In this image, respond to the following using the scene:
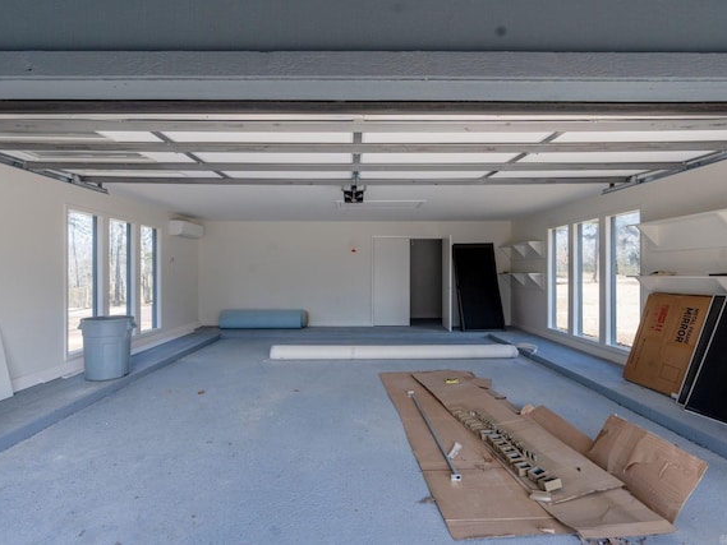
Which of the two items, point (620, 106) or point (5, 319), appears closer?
point (620, 106)

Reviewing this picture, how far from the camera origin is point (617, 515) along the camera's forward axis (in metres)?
1.93

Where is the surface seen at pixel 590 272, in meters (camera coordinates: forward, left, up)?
(5.20, -3.18, 0.00)

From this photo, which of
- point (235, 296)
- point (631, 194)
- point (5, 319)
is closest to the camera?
point (5, 319)

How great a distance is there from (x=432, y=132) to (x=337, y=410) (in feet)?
8.26

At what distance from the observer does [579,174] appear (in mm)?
4018

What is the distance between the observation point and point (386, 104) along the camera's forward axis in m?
1.30

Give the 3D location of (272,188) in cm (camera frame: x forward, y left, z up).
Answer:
(456, 112, 104)

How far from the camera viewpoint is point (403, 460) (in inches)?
99.9

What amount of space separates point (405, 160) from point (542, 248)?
398 cm

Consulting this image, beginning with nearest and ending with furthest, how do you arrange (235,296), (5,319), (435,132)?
1. (435,132)
2. (5,319)
3. (235,296)

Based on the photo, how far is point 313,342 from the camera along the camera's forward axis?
20.6ft

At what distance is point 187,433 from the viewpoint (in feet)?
9.65

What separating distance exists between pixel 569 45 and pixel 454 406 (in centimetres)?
307

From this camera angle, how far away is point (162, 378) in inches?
172

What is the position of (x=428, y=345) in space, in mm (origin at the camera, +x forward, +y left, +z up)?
(5744, -1008, -1131)

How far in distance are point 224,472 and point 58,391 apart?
2418 mm

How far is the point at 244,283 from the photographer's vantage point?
7.74 m

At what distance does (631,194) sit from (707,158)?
102 centimetres

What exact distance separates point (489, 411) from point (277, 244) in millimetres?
5602

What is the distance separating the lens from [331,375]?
14.9 feet

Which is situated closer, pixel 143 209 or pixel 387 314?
pixel 143 209

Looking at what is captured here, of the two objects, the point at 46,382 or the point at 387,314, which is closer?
the point at 46,382
